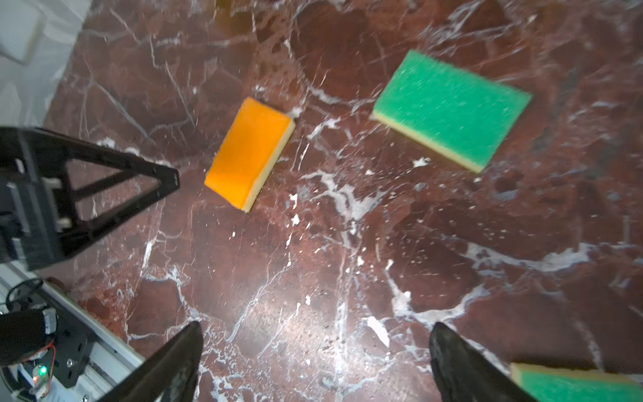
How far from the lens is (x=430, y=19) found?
0.250 meters

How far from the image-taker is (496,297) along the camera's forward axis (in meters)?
0.193

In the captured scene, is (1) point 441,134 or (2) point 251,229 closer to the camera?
(1) point 441,134

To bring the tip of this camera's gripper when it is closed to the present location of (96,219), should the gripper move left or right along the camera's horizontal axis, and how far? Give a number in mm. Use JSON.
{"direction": "left", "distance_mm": 136}

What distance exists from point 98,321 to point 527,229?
1.739 feet

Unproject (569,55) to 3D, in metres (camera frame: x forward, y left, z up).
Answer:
(0.205, -0.233, 0.124)

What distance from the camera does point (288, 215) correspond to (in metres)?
0.264

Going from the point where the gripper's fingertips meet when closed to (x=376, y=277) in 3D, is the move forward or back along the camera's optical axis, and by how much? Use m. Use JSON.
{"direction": "forward", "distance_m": 0.129}

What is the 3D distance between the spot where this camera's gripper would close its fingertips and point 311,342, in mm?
161

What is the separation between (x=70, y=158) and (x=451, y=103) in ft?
0.923

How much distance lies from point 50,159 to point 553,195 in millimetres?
349

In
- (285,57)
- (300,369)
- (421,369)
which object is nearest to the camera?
(421,369)

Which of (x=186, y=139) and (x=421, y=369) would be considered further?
(x=186, y=139)

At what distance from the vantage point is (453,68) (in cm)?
21.3

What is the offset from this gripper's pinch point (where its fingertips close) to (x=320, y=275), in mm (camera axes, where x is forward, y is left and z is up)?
(146, -6, -22)

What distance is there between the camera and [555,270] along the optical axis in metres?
0.184

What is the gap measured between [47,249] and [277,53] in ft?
0.975

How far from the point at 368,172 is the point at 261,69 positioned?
203 millimetres

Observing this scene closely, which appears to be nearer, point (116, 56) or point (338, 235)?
point (338, 235)

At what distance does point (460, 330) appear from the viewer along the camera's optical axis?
0.645ft

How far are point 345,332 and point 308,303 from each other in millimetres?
45

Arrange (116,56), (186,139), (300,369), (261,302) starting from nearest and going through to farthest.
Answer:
1. (300,369)
2. (261,302)
3. (186,139)
4. (116,56)

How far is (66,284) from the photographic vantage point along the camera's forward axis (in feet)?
1.177

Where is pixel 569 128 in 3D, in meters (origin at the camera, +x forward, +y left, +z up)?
(0.196, -0.223, 0.060)

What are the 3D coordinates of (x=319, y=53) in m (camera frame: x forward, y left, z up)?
(0.287, -0.007, 0.176)

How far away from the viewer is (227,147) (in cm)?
28.3

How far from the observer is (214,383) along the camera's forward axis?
256 mm
